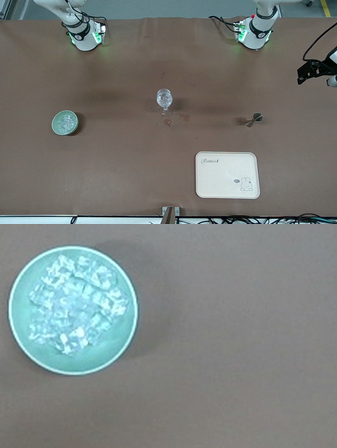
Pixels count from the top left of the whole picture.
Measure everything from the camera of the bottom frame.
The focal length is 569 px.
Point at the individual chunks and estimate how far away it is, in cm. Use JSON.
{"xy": [75, 309], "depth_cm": 61.0}
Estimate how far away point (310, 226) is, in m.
0.605
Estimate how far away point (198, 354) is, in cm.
64.2
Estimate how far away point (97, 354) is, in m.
0.608
